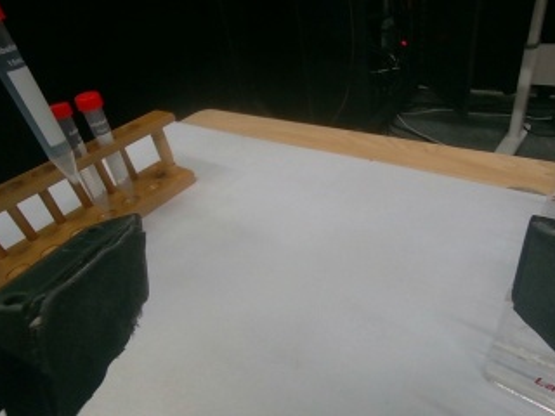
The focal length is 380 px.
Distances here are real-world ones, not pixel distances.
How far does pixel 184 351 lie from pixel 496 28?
207.9 cm

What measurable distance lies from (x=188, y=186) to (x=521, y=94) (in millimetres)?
1469

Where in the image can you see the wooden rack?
[54, 203]

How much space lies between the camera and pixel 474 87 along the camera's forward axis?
1.953 m

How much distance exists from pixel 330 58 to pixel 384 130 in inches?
19.02

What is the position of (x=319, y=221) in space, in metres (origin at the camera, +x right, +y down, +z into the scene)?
(0.040, 0.012, 0.349)

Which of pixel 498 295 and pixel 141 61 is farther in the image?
pixel 141 61

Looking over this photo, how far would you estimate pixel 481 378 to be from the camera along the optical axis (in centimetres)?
20.8

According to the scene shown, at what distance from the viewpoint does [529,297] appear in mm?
81

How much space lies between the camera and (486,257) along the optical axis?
10.91 inches

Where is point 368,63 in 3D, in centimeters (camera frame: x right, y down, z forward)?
(37.8, -60.1, 154.6)

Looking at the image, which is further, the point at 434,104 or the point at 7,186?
the point at 434,104

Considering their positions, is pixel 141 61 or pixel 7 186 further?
pixel 141 61

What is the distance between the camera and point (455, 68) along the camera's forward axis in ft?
5.071

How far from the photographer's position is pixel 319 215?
0.356m

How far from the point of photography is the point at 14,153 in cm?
104.1

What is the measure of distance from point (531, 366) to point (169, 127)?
567 millimetres

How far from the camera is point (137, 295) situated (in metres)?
0.082
